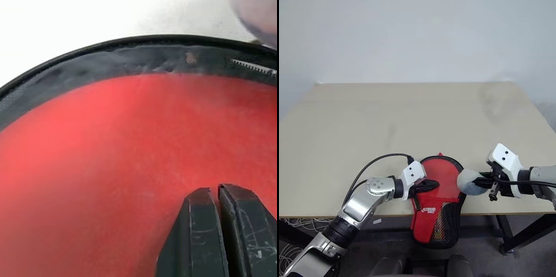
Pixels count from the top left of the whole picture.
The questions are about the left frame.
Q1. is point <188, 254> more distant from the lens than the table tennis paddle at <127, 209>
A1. No

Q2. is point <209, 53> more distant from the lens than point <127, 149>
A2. Yes

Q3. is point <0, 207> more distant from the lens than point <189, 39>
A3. No

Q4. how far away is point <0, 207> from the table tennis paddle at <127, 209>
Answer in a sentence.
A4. The Euclidean distance from the table tennis paddle at <127, 209> to point <0, 207> measures 4.4 cm.

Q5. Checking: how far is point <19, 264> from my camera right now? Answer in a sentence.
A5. The distance between the lens and point <19, 264> is 10.2 cm.

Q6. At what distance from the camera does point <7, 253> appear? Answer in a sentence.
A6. Judging by eye, point <7, 253> is 10.4 cm from the camera.

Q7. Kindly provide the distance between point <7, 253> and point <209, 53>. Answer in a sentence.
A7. In the real scene, point <7, 253> and point <209, 53> are separated by 11.3 cm, point to point.

